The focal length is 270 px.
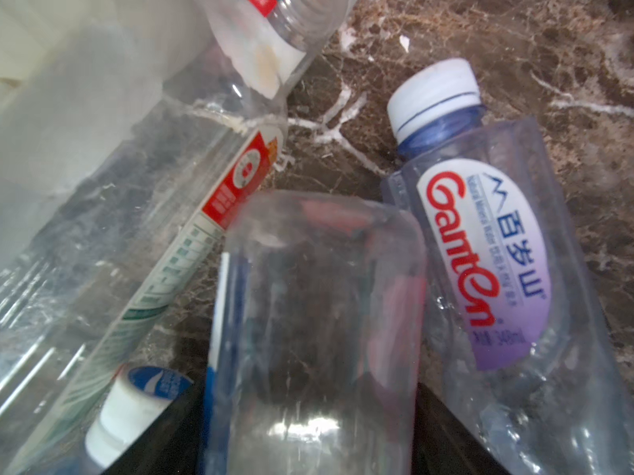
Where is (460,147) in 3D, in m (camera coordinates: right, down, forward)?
(0.045, -0.026, 0.087)

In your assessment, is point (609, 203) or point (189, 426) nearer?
point (189, 426)

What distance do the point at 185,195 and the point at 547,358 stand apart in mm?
114

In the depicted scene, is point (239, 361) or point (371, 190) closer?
point (239, 361)

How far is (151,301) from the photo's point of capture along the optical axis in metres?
0.075

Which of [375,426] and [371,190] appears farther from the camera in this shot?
[371,190]

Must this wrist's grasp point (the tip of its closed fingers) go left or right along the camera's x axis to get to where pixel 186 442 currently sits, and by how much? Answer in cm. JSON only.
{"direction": "left", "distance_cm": 3.1}

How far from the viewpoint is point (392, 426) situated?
7.2cm

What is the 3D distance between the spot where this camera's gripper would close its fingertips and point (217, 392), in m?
0.037

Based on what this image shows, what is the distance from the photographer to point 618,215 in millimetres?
150

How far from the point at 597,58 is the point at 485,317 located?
0.546 feet

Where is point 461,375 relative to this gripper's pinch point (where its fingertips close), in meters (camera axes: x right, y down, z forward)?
(0.056, -0.008, 0.001)

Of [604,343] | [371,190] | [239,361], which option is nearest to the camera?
[239,361]

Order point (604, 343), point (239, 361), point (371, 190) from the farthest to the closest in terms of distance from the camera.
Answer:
point (371, 190) > point (604, 343) > point (239, 361)

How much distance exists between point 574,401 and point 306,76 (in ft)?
0.520

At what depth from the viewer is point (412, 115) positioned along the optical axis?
10.4cm

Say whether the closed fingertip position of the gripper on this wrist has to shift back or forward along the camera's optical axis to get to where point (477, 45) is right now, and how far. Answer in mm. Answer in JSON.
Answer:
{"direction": "forward", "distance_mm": 57}

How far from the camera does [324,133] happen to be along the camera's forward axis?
13.7 cm

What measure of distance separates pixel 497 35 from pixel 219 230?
0.570ft

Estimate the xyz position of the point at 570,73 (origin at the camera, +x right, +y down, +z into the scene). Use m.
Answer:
(0.135, -0.083, 0.153)

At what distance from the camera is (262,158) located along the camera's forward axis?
0.306 feet

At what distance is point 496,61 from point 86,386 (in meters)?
0.220

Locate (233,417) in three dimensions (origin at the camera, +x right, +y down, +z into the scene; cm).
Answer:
(-2.1, 4.3, 6.5)

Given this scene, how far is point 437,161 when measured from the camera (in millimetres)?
89

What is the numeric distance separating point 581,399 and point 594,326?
2.1 cm

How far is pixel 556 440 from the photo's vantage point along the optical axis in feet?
0.277

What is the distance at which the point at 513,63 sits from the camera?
0.493 ft
